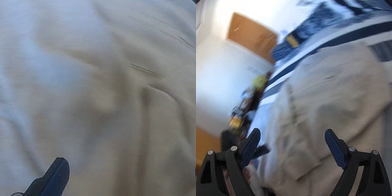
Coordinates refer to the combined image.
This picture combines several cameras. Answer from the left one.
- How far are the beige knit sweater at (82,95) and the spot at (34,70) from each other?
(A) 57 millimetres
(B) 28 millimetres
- A
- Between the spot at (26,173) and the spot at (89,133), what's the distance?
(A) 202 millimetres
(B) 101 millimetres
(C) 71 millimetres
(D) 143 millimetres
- C
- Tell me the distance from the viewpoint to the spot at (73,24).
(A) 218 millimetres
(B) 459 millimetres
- A
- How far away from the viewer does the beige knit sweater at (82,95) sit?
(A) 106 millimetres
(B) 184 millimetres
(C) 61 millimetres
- B
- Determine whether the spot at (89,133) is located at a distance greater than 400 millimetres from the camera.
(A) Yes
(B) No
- B
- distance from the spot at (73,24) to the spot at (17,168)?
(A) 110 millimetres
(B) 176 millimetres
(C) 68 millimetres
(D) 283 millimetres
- B
